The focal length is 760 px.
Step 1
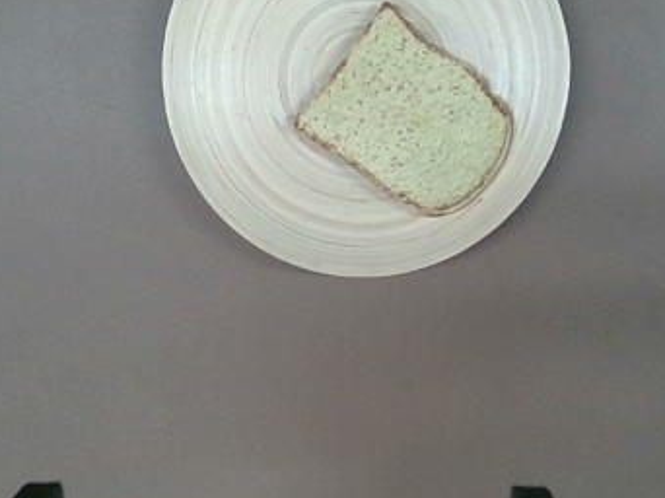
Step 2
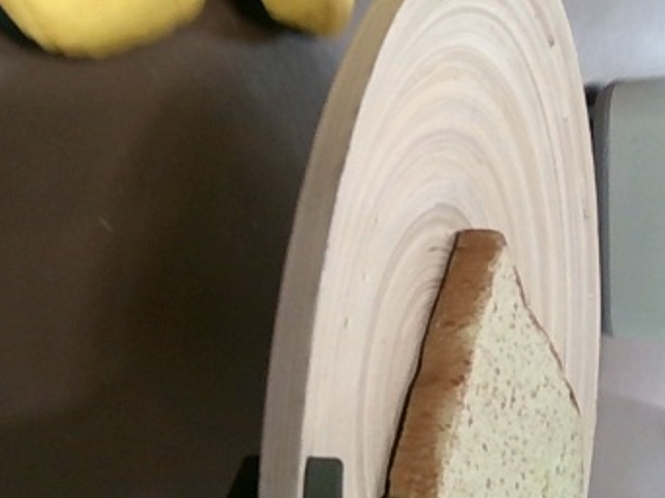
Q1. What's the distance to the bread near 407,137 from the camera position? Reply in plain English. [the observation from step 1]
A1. Maybe 56.7 centimetres.

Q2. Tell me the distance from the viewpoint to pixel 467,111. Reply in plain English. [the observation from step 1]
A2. About 55.7 centimetres from the camera.

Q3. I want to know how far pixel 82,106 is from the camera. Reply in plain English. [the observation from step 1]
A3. The camera is 60.8 centimetres from pixel 82,106.

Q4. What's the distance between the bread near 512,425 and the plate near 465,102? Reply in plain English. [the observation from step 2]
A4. About 12.1 centimetres apart.

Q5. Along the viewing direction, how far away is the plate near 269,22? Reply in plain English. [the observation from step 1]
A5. The plate near 269,22 sits about 57.5 centimetres away.

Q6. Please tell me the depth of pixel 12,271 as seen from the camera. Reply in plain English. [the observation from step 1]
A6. About 63.2 centimetres from the camera.

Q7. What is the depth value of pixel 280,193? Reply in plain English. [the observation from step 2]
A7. 27.6 centimetres from the camera.

